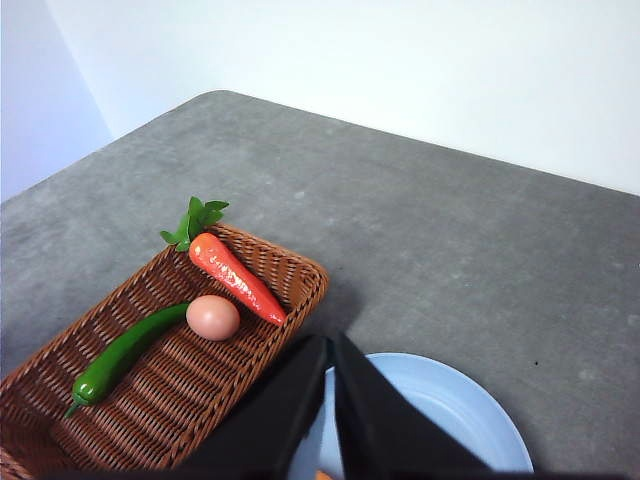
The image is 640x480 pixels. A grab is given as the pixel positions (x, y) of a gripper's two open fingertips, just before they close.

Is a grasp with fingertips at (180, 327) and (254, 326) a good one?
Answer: Yes

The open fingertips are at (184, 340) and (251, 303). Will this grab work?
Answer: No

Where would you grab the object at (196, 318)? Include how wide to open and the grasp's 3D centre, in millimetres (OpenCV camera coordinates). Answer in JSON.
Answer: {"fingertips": [[183, 337], [250, 316]], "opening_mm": 69, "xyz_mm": [-114, 90, 463]}

